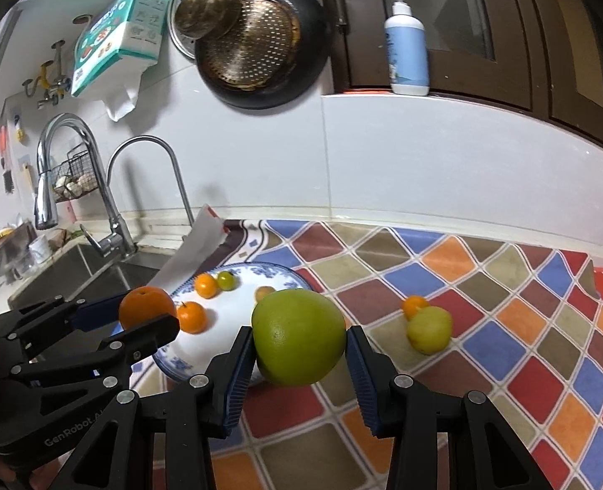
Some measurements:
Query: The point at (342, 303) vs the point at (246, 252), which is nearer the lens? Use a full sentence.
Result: Of the point at (246, 252) and the point at (342, 303), the one nearer the lens is the point at (342, 303).
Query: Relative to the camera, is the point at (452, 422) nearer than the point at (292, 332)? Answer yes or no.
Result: Yes
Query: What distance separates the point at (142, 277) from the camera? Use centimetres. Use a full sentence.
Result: From where the picture was taken, the point at (142, 277) is about 45.7 cm away.
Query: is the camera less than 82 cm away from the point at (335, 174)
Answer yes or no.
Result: Yes
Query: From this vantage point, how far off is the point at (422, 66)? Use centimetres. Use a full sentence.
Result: From where the picture was taken, the point at (422, 66) is about 27.6 cm away.
